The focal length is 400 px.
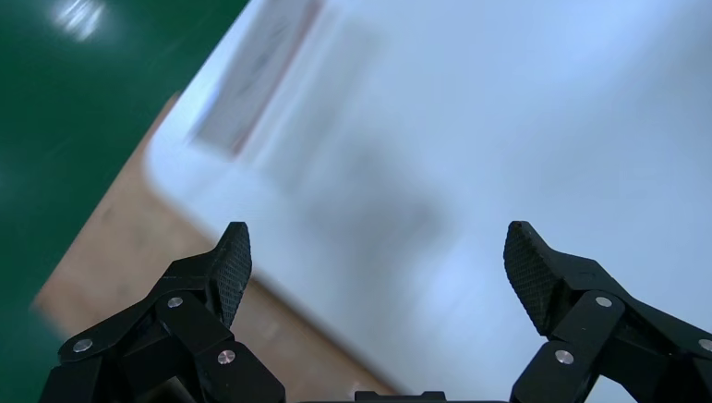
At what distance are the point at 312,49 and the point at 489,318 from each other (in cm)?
27.0

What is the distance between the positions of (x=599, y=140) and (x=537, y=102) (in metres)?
0.060

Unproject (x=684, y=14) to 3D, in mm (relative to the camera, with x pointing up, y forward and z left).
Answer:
(153, 338, -269)

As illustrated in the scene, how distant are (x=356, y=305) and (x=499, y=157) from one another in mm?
170

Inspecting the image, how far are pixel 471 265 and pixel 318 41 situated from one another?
0.745 feet

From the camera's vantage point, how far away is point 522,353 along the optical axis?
0.335m

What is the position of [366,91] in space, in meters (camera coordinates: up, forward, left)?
(0.091, 0.337, -0.008)

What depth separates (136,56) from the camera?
369 millimetres

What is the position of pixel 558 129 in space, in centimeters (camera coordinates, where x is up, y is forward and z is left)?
(5.9, 33.4, -16.6)

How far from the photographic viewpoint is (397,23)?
341mm

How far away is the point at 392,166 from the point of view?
33.4 centimetres

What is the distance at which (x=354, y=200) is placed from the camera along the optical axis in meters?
0.333

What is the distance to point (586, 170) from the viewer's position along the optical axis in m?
0.333

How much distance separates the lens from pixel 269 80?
12.75 inches

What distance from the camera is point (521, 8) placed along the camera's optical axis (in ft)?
1.110

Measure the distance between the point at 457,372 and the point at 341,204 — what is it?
171mm

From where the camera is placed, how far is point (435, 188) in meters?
0.333

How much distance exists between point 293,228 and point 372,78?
0.142 meters
